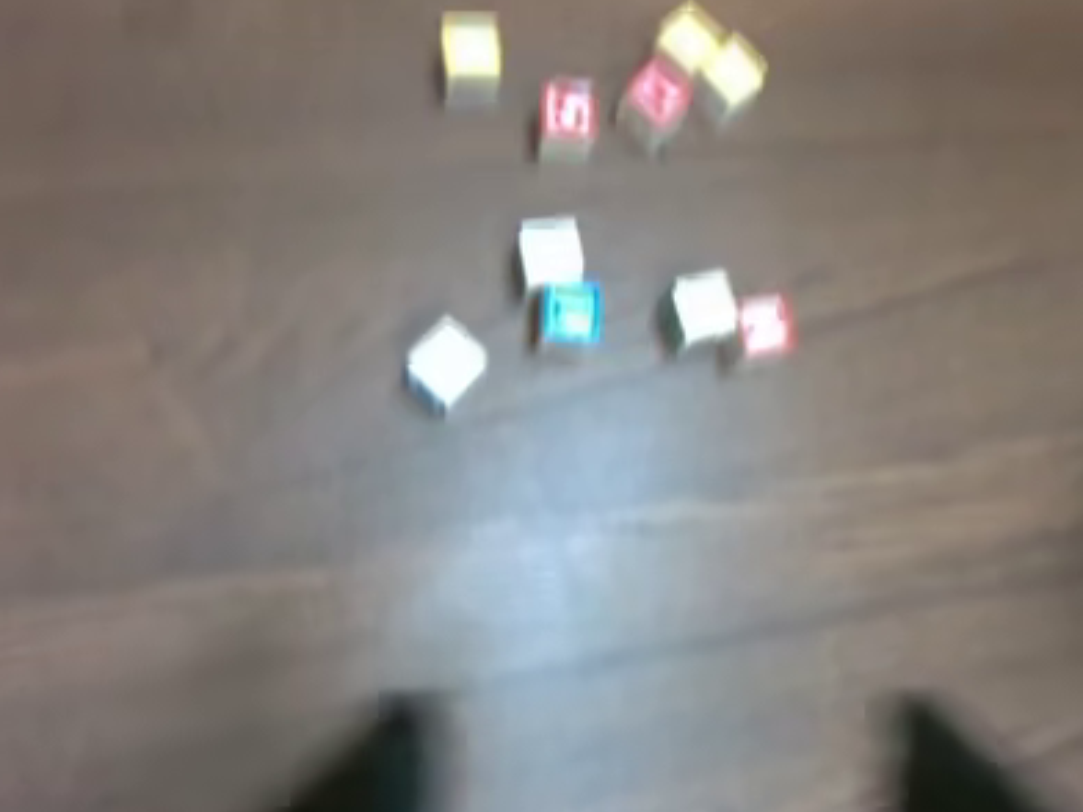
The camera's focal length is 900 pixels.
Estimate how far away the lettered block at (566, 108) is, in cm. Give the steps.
True size ≈ 4.5 cm
Edge pixels: (566, 78), (566, 161)
Size in the image = 161 - 78 = 83 px
Depth = focal length * true size / size in the image = 900 * 4.5 / 83 = 48.8 cm
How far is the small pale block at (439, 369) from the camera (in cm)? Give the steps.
True size ≈ 3.9 cm
Edge pixels: (417, 392), (471, 337)
Size in the image = sqrt((471 - 417)^2 + (392 - 337)^2) = 77 px
Depth = focal length * true size / size in the image = 900 * 3.9 / 77 = 45.6 cm
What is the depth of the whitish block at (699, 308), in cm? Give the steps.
True size ≈ 3.9 cm
Edge pixels: (691, 274), (708, 341)
Size in the image = sqrt((708 - 691)^2 + (341 - 274)^2) = 69 px
Depth = focal length * true size / size in the image = 900 * 3.9 / 69 = 50.9 cm
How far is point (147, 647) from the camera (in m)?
0.41
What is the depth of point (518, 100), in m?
0.53
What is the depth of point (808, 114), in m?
0.57
